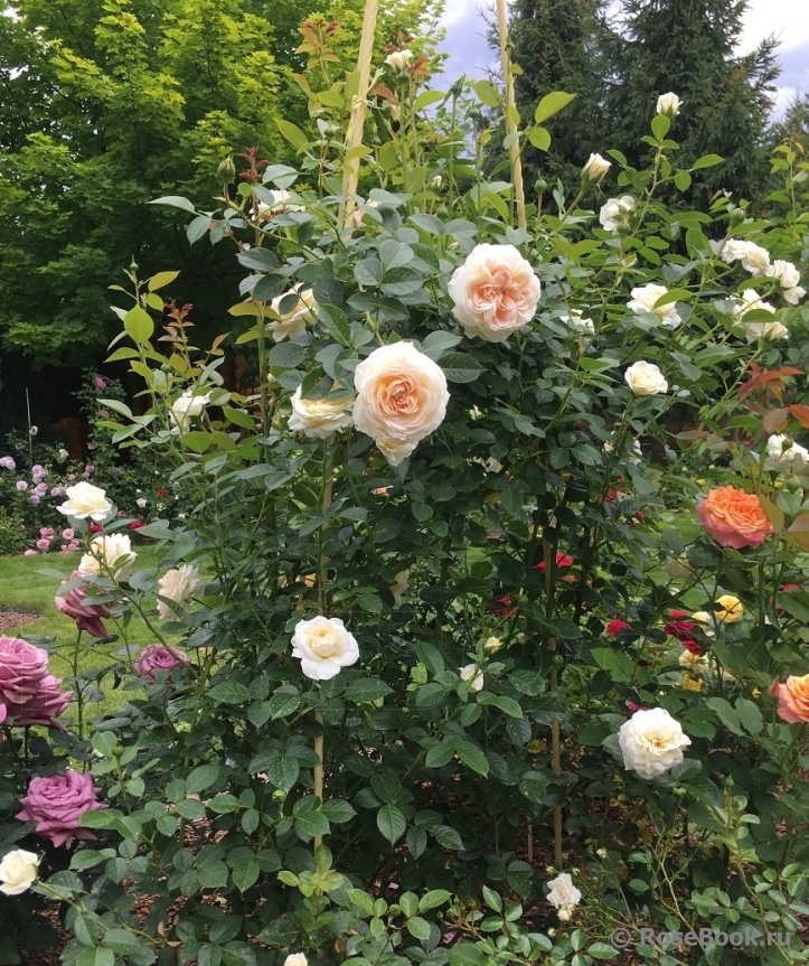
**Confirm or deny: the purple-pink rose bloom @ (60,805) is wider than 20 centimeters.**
no

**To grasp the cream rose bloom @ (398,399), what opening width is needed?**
10 centimeters

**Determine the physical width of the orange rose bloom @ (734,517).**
9 centimeters

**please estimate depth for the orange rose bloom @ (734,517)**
145 centimeters

